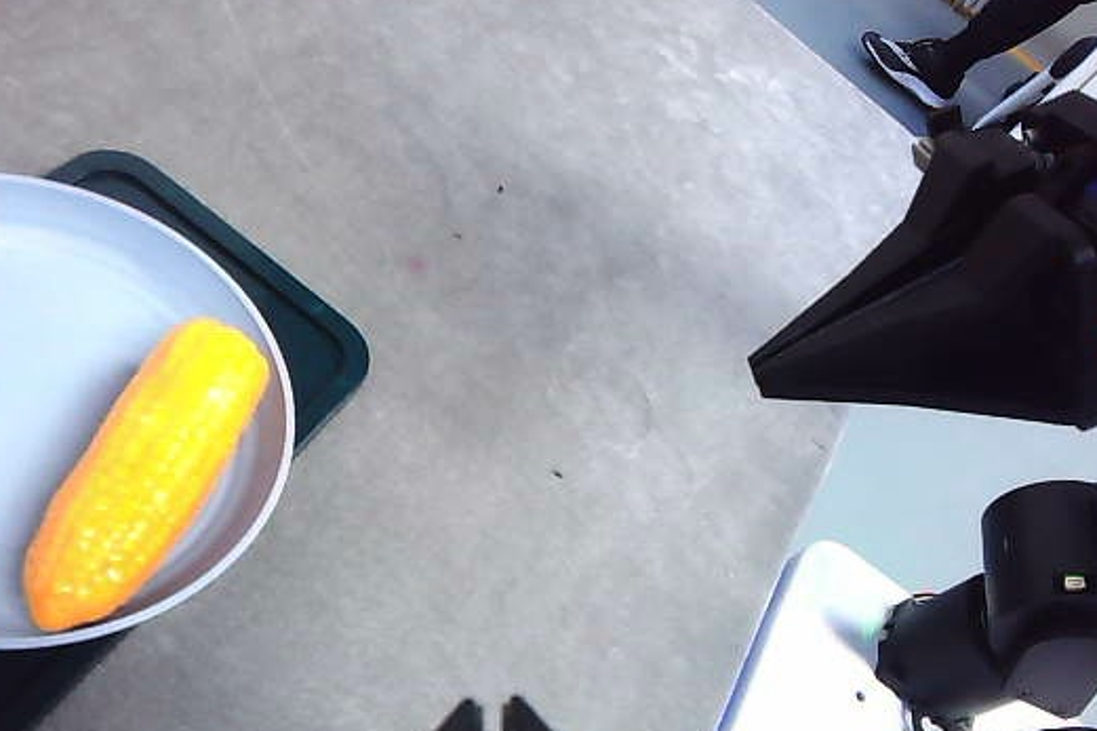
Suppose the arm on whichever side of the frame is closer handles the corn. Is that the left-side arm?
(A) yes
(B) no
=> (A)
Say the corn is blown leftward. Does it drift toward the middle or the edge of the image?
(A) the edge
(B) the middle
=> (A)
